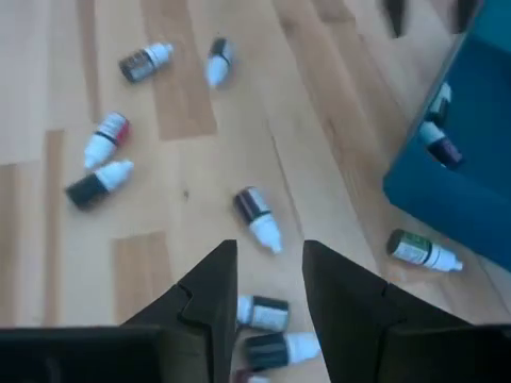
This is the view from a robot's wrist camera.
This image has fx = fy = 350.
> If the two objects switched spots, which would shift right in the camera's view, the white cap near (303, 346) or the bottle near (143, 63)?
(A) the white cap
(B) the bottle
B
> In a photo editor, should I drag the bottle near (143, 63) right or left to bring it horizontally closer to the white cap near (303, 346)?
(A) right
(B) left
A
